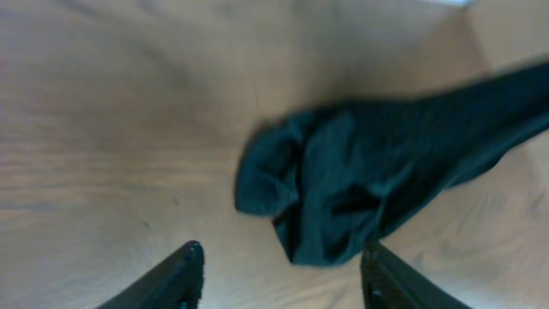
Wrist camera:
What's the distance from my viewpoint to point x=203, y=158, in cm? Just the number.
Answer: 33.7
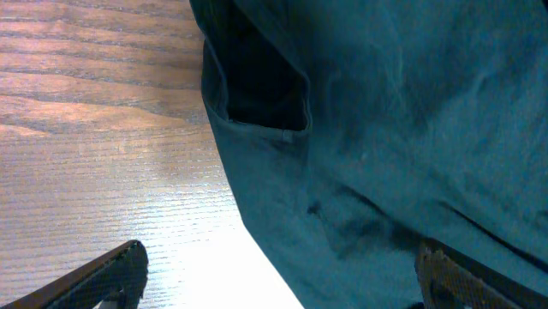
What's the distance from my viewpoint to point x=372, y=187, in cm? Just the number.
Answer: 21.1
